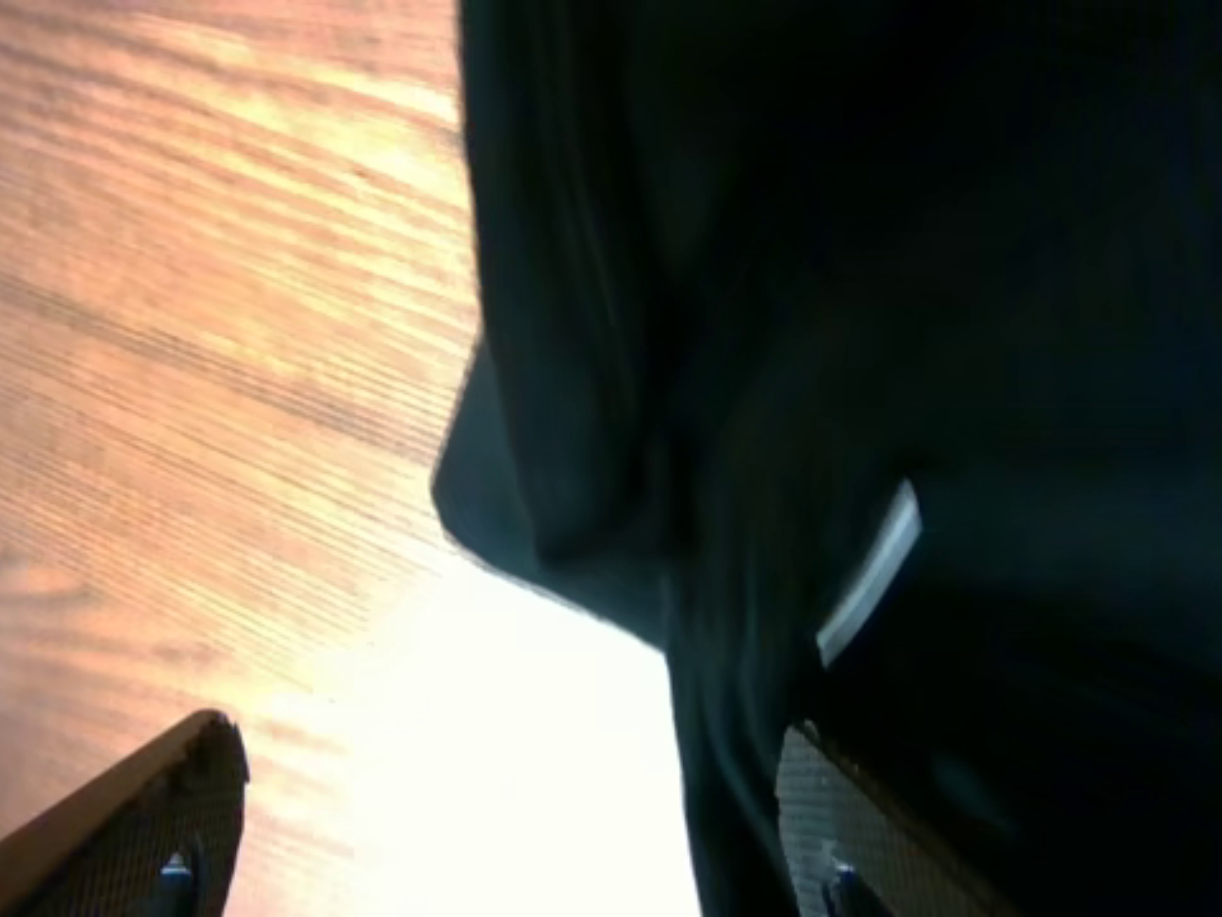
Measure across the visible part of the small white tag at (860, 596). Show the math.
Real size ≈ 3.8 cm
Edges: (822, 664), (916, 500)
Apparent size = sqrt((916 - 822)^2 + (664 - 500)^2) = 189 px
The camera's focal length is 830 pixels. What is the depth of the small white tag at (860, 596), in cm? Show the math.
Distance from the camera = focal length * real size / apparent size = 830 * 3.8 / 189 = 16.7 cm
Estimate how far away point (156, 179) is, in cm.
20.2
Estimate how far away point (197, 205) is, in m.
0.200
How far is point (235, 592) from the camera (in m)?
0.235
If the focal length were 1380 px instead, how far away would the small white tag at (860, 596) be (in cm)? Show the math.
Distance from the camera = focal length * real size / apparent size = 1380 * 3.8 / 189 = 27.7 cm
